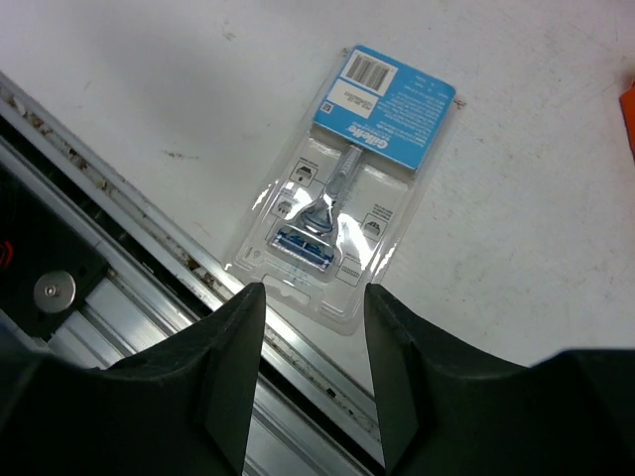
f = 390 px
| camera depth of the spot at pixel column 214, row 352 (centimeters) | 8.1 |
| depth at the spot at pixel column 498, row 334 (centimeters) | 26.0 |
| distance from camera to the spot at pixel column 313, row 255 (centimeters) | 27.0 |
